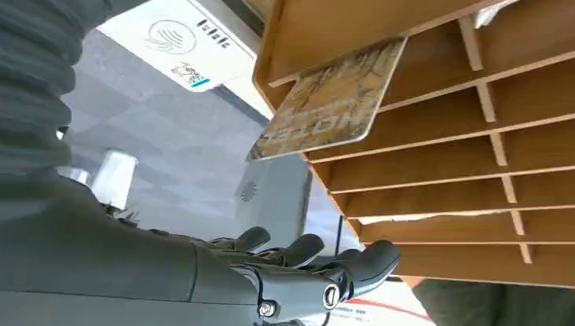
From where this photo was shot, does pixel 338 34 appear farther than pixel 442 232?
No

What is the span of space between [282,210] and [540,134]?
1.271 metres

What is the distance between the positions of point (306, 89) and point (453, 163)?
82mm

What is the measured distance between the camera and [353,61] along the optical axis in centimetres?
14.2

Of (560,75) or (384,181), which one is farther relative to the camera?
(384,181)

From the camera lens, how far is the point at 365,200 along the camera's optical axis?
0.223 m

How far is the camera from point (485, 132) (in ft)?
0.457

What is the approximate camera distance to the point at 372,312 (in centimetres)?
508.8

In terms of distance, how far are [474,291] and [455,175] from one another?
0.548m

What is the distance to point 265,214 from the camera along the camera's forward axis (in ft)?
4.322

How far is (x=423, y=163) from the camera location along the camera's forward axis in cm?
17.7

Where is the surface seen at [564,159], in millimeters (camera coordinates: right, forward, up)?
(114, 136, 1)

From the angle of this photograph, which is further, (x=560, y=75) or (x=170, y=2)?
(x=170, y=2)

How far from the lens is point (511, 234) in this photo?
0.585ft

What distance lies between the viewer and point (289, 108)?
143mm

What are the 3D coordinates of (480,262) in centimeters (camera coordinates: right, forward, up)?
(12.4, 21.1, -6.4)

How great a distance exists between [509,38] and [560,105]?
0.032 metres

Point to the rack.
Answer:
[474, 178]

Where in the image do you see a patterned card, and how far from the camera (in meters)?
[329,100], 0.128 meters
